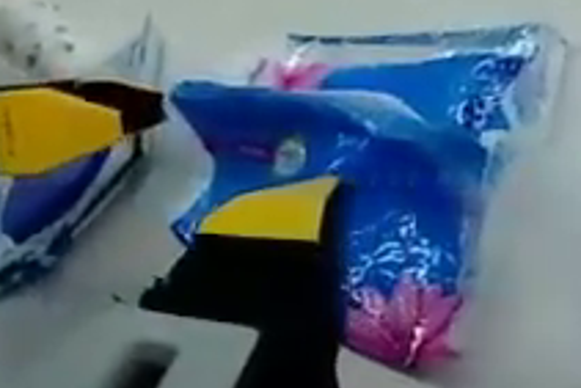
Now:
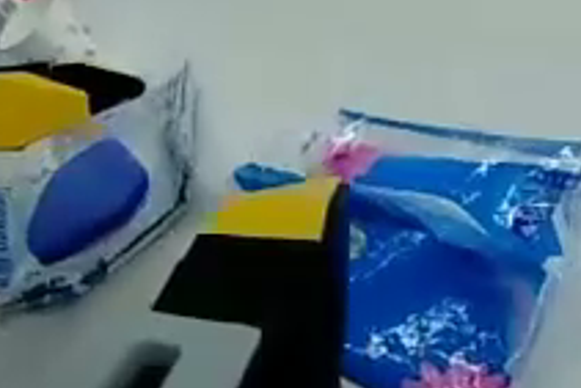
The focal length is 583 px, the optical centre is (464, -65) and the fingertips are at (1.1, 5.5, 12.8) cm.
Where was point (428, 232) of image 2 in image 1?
[370, 135]
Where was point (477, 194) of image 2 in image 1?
[426, 93]
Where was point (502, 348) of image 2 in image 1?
[454, 263]
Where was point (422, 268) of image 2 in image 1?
[363, 175]
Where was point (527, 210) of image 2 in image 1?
[479, 102]
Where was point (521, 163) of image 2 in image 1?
[472, 55]
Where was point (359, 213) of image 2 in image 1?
[303, 128]
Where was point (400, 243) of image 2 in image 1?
[343, 151]
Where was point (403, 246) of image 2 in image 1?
[345, 154]
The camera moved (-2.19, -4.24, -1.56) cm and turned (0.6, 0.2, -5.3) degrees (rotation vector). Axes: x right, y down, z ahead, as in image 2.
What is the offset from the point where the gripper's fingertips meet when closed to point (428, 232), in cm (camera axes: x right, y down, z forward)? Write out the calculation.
In image 1: (370, 135)
Lens distortion: too large to triangulate
Depth by eye ≈ 17.5 cm
Right of the camera ≈ -1.2 cm
Down from the camera ≈ 9.9 cm
Offset = (right, down, depth) - fingertips = (-1.2, 9.9, 17.5) - (1.1, 5.5, 12.8) = (-2.3, 4.4, 4.7) cm
Is that point where the fingertips would close? no
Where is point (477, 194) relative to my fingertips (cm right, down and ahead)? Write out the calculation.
In image 1: (426, 93)
Lens distortion: too large to triangulate
Depth by eye ≈ 19.7 cm
Right of the camera ≈ 0.5 cm
Down from the camera ≈ 9.4 cm
Offset = (right, down, depth) - fingertips = (0.5, 9.4, 19.7) - (1.1, 5.5, 12.8) = (-0.6, 3.9, 6.9) cm
Is that point where the fingertips would close? no
